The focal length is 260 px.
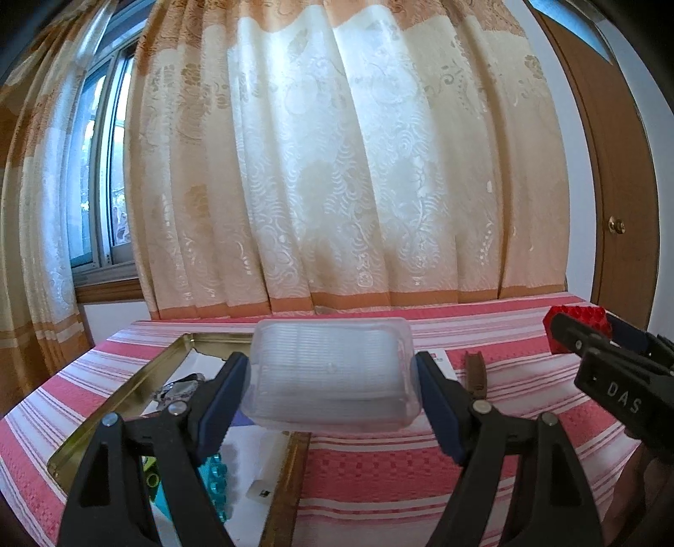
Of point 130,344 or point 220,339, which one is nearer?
point 220,339

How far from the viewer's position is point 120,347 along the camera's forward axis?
0.388 meters

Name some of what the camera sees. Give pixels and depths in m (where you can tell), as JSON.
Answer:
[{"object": "clear plastic box", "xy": [333, 375]}, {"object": "gold metal tin", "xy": [139, 379], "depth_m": 0.221}, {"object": "brick", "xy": [592, 315]}, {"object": "white card", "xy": [438, 360]}]

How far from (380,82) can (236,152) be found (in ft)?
1.049

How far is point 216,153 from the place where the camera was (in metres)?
0.421

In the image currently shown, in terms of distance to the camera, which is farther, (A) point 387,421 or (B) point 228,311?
(B) point 228,311

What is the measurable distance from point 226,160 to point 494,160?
21.35 inches

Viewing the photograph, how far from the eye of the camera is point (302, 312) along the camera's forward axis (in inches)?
20.57

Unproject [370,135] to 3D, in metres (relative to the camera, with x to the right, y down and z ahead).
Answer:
(0.078, -0.291, 0.423)

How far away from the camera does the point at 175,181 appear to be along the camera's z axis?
435 millimetres

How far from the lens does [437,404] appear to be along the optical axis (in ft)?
0.270

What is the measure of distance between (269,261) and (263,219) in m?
0.084

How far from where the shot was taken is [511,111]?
0.345 metres

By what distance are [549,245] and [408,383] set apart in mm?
619

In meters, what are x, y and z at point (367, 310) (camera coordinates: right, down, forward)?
(0.075, 0.046, 0.515)

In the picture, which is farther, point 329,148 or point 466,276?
point 466,276

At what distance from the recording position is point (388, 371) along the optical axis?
4.18 inches

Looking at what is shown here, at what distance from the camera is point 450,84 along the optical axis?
0.371 metres
